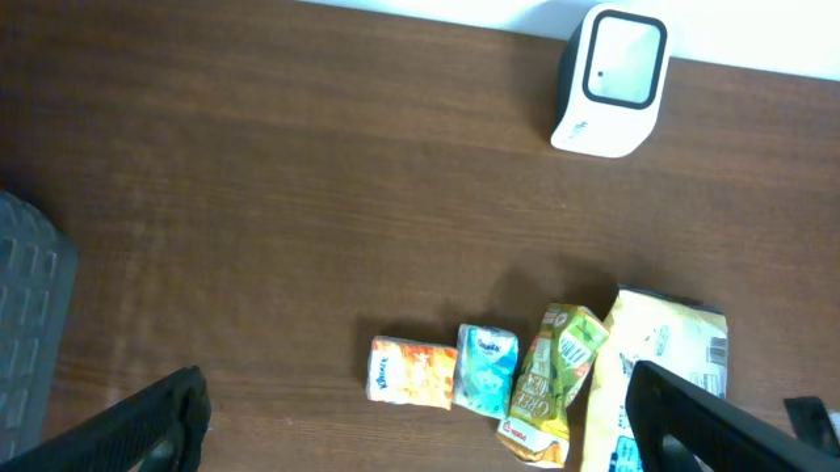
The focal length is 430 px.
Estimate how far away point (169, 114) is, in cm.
42.7
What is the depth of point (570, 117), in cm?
41.2
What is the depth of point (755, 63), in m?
0.507
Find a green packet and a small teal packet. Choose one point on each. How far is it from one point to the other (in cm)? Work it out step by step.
Green packet: pixel (572, 334), depth ~ 35.9 cm
Small teal packet: pixel (488, 345), depth ~ 37.5 cm
Gap across the image ~ 7.0 cm
Depth gap = 37.5 - 35.9 = 1.6 cm
Distance = sqrt(gap across the image**2 + depth gap**2) = sqrt(7.0**2 + 1.6**2) = 7.2 cm
